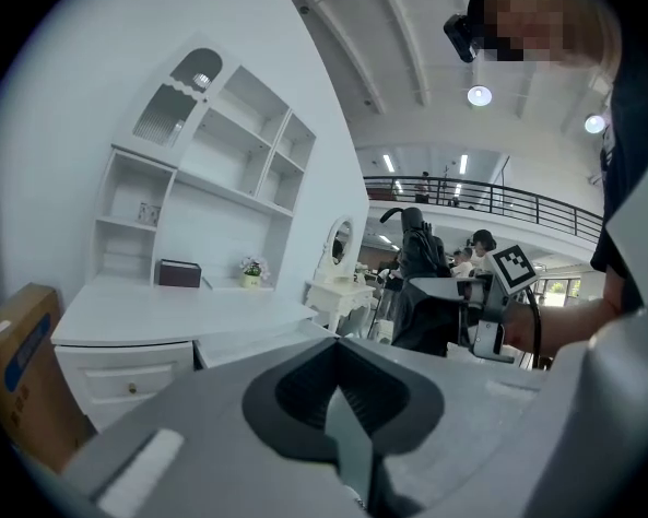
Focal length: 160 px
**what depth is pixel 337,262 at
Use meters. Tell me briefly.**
From where the picture was taken, pixel 337,262 is about 2.085 m away.

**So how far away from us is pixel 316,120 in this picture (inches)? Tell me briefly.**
Along the camera's viewing axis, pixel 316,120 is 48.7 in out.

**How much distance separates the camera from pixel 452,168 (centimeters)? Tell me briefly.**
Pixel 452,168 appears at a camera distance of 423.0 cm.

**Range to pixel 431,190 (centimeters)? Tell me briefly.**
The z-distance from the camera to pixel 431,190 is 380.6 cm.

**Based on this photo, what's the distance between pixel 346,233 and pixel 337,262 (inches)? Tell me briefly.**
Measured point to point, pixel 346,233 and pixel 337,262 are 17.0 in apart.

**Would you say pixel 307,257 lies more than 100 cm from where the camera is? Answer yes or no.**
Yes

